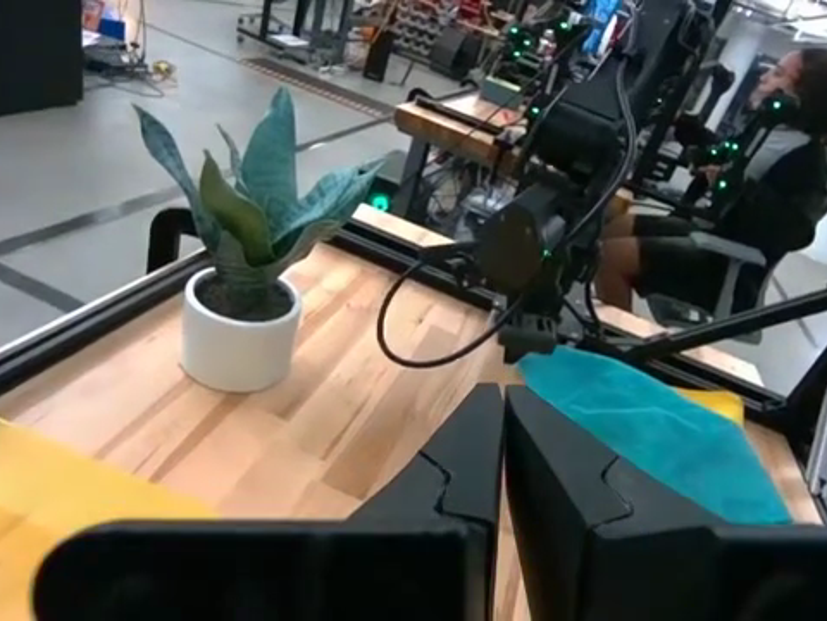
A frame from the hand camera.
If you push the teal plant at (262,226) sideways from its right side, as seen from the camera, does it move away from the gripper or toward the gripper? away from the gripper
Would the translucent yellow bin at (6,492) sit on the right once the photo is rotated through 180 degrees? yes
